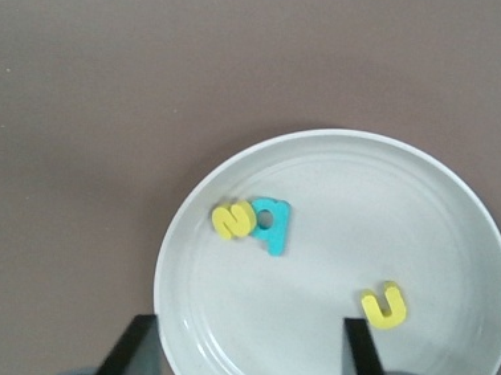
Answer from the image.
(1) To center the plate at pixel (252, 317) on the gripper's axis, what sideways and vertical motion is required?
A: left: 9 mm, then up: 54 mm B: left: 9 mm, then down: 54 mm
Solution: B
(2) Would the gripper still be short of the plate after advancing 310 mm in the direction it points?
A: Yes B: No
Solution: B
